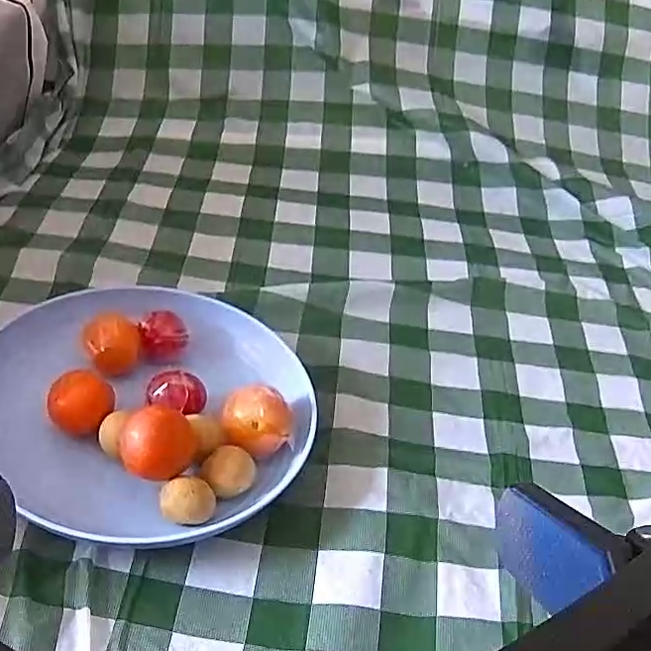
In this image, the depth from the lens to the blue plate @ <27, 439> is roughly 15 inches.
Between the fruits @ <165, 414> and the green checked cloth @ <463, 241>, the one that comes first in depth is the fruits.
